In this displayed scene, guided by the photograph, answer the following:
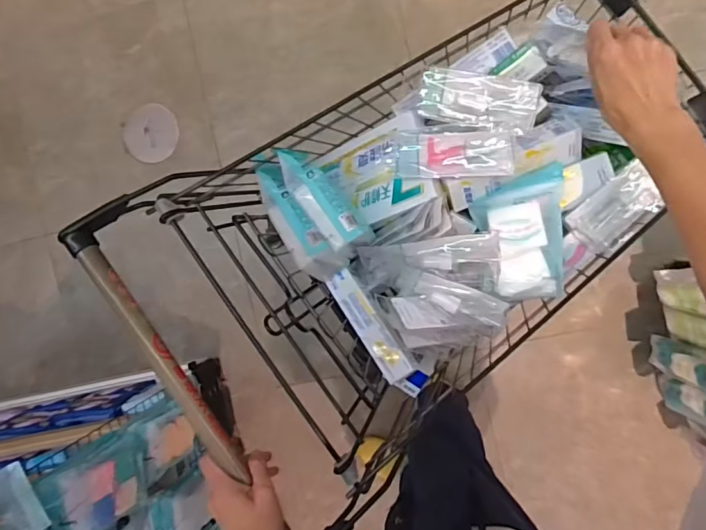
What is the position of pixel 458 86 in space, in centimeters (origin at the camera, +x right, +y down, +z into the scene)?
(13.7, -23.4, 63.3)

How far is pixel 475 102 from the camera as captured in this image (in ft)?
2.066

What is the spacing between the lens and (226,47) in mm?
1358

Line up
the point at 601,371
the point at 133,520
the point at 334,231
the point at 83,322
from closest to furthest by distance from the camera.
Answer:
1. the point at 334,231
2. the point at 133,520
3. the point at 601,371
4. the point at 83,322

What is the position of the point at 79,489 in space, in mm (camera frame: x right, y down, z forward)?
(-425, 347, 762)

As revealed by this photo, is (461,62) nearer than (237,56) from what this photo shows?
Yes

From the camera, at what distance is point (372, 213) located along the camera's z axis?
0.707 metres

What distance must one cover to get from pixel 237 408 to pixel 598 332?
1.048m

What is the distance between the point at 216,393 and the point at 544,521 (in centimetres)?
96.7

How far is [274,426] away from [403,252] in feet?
3.228

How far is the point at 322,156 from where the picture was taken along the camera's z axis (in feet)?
2.444

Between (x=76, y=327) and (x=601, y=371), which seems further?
(x=76, y=327)

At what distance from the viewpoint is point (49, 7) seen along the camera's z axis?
1.326m

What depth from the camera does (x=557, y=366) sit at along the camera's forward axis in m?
1.343

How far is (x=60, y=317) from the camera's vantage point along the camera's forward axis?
4.784 ft

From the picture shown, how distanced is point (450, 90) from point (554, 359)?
95.4 cm

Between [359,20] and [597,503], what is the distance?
140.3 cm

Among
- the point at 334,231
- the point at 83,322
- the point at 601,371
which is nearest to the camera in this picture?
the point at 334,231

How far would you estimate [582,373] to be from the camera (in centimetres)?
131.9

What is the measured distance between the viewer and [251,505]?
1.711 feet

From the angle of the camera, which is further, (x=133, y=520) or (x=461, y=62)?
(x=133, y=520)

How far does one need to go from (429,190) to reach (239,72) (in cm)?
93.2

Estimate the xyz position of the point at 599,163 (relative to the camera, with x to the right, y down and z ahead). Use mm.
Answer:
(325, -135, 648)
